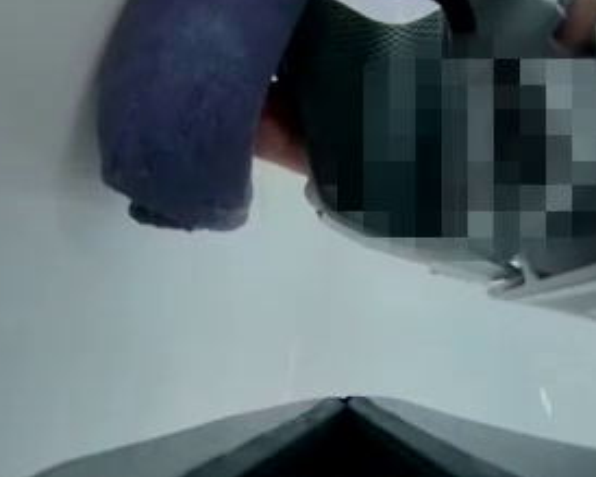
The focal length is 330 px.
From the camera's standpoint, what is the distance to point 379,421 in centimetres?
6.8

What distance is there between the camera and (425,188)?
103 millimetres

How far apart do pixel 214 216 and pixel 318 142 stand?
0.044 metres

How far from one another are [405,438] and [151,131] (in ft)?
0.374

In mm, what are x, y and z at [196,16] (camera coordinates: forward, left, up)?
(101, 37, 76)

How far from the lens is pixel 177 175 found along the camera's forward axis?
0.349ft

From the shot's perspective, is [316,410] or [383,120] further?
[383,120]

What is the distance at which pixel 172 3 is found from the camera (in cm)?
10.1

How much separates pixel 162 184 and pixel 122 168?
0.016 m

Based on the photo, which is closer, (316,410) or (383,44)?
(316,410)

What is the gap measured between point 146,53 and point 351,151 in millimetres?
79

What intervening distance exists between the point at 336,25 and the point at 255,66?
0.036 metres

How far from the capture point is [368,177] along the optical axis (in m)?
0.109

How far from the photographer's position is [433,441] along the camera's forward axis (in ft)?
0.185

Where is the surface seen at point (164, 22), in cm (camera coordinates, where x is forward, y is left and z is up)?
(10.1, 4.8, 7.4)

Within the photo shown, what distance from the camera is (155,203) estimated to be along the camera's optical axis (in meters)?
0.109

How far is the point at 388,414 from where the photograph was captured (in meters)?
0.071

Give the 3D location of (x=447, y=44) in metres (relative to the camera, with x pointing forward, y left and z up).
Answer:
(0.099, -0.051, 0.069)

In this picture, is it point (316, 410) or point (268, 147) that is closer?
point (316, 410)

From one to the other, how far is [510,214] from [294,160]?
0.258 feet

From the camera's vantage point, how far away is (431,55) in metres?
0.101
